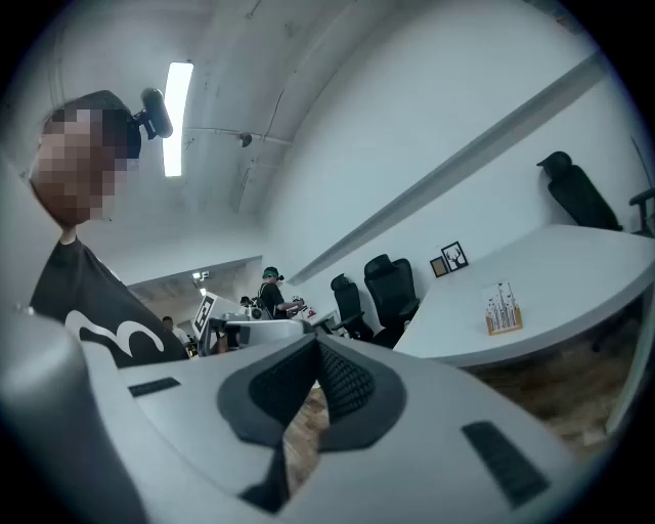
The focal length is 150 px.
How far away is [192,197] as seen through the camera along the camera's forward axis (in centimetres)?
206.0

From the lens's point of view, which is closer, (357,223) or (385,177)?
(385,177)

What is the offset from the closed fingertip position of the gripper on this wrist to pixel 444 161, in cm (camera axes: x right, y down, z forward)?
(81.7, -73.0, 67.3)

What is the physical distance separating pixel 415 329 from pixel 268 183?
2.87 meters

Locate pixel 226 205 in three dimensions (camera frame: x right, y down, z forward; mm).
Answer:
(-1964, -1136, 2725)

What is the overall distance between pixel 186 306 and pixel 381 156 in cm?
534.4

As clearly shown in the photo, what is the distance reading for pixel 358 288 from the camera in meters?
1.70

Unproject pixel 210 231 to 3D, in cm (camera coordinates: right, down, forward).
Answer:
(-208.7, -54.6, 244.6)

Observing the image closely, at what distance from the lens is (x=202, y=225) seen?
93.88 inches

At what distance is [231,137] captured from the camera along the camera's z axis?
1.54m

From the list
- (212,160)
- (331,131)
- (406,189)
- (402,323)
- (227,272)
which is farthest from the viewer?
(227,272)

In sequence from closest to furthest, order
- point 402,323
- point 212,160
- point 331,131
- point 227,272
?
point 402,323
point 331,131
point 212,160
point 227,272

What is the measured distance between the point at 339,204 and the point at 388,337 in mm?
1356

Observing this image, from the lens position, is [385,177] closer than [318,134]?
Yes

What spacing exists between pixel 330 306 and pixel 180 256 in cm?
260.8

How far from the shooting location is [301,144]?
1744mm

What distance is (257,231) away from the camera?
2944mm

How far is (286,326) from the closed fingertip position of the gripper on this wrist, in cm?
5.7

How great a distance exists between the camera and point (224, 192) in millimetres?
2379

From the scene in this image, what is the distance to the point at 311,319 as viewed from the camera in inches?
91.18

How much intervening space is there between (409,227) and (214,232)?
3.04 metres

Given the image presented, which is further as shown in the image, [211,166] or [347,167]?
[211,166]

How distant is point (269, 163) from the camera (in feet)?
6.82

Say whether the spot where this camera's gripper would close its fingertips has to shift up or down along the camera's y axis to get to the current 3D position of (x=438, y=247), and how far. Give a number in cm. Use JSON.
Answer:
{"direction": "up", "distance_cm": 16.6}

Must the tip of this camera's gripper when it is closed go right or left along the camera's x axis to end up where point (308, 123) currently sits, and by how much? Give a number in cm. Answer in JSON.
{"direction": "left", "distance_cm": 19.2}

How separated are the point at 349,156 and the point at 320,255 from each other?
1127mm

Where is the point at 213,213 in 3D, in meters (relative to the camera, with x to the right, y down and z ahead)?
(-2.140, -0.931, 2.554)
